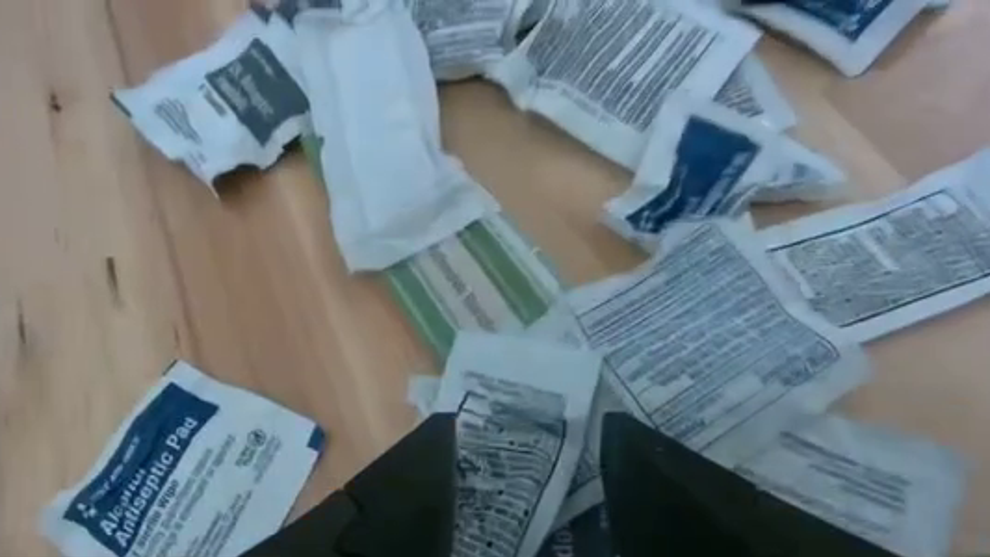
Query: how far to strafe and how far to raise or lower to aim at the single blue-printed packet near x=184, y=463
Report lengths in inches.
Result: 3.0 inches left; 0.6 inches down
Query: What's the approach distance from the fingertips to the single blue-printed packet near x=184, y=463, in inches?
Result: 0.7 inches
